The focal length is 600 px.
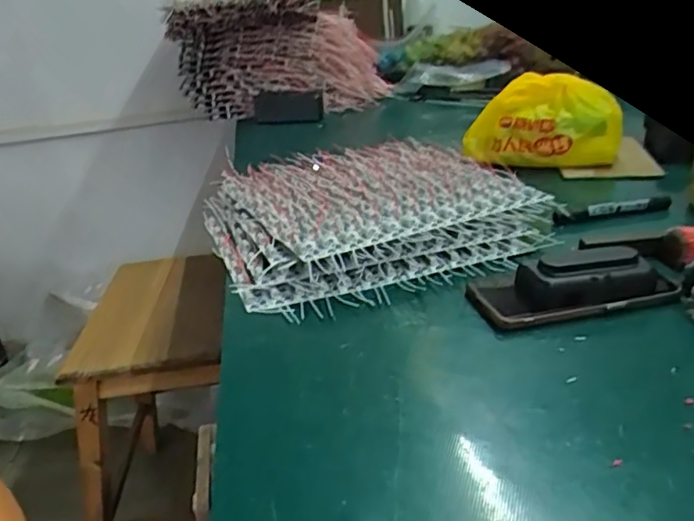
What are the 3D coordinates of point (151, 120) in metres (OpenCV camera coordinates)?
(-0.426, -0.305, 1.300)

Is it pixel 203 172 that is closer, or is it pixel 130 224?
pixel 203 172

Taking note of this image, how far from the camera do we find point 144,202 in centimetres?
143.1

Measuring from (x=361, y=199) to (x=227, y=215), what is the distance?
0.540ft

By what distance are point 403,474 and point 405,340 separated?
13.7 cm

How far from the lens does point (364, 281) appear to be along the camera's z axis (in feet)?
1.798

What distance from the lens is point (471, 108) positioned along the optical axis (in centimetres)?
105.8

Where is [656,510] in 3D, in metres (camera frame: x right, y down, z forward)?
(0.161, 0.130, 0.311)

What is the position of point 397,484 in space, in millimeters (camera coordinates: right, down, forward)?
(28, 125, 334)

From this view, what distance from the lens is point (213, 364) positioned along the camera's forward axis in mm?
822

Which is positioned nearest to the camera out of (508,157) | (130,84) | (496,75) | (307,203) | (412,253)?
(412,253)

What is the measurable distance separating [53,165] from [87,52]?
316 mm

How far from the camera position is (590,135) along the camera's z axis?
2.422 feet

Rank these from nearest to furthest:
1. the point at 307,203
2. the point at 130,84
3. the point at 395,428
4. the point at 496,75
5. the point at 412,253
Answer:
the point at 395,428 < the point at 412,253 < the point at 307,203 < the point at 496,75 < the point at 130,84

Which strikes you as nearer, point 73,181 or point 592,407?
point 592,407

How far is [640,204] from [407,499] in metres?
0.454

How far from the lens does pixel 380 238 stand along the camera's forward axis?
54.8cm

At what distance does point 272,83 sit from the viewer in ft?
3.799

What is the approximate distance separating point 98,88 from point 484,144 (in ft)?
2.929

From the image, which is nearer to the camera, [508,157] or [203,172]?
[508,157]

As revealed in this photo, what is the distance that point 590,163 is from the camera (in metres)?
0.755

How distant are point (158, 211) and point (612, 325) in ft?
3.860

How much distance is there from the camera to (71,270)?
153.4 cm
